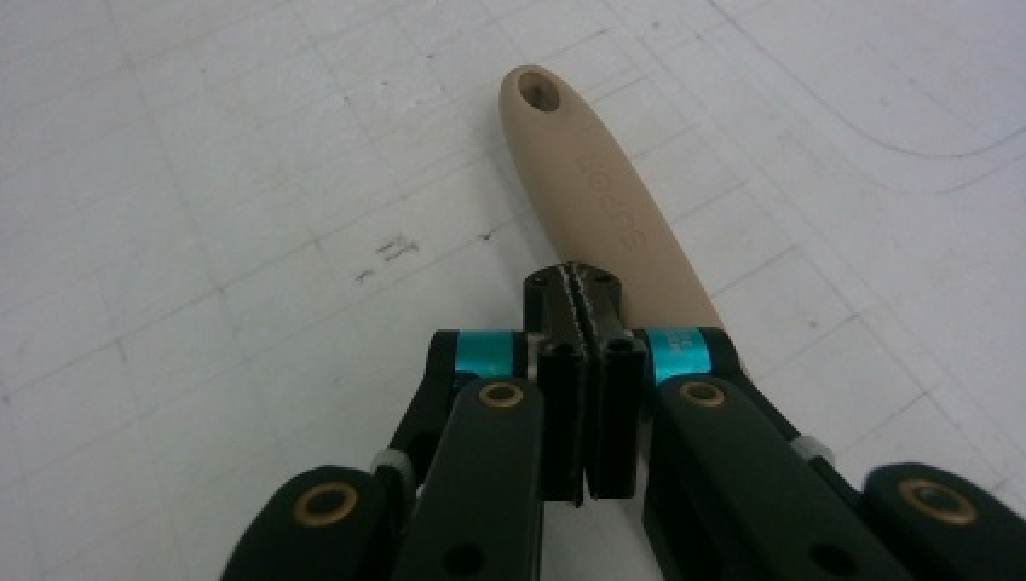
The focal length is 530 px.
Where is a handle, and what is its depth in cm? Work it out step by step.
Location: (594, 170)
Opposite edges: (550, 238), (641, 183)
Size in the image = √((641 − 550)² + (238 − 183)²) = 106 px
True size ≈ 2.0 cm
Distance = focal length × true size ÷ size in the image = 530 × 2.0 ÷ 106 = 10.0 cm
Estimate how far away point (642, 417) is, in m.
0.076
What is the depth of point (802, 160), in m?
0.129
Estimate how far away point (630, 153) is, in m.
0.131
